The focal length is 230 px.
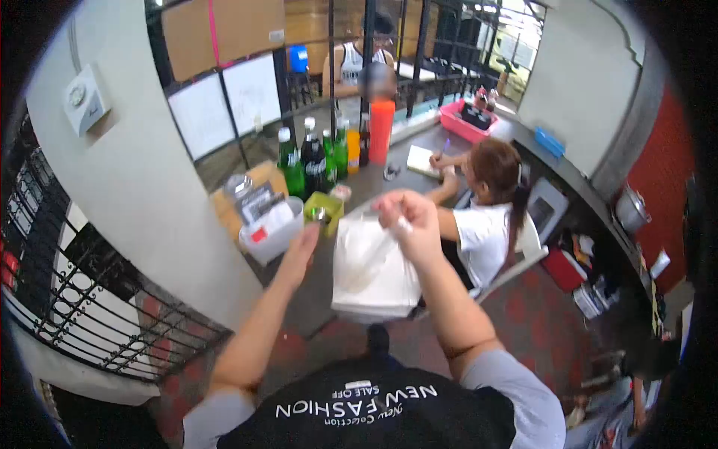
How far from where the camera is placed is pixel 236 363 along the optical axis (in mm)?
291

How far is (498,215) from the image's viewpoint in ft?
2.115

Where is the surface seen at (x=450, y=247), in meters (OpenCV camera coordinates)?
(0.382, 0.065, 0.828)

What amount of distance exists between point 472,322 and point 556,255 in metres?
1.796

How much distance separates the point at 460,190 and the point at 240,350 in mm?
909

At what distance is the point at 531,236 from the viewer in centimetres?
82.6

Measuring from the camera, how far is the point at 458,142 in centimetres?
120.1

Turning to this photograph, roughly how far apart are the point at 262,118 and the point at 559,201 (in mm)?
1982

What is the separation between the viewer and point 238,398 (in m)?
0.226

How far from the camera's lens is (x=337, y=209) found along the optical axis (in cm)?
71.2

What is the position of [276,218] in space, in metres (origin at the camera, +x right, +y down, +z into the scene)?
(-0.199, -0.034, 0.583)

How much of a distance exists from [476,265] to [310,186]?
2.132ft

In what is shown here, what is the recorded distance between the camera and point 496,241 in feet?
2.175

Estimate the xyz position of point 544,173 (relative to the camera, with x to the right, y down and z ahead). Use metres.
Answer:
(1.439, -0.431, 1.215)

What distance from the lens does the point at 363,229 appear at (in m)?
0.375

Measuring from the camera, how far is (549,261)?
1.369 meters
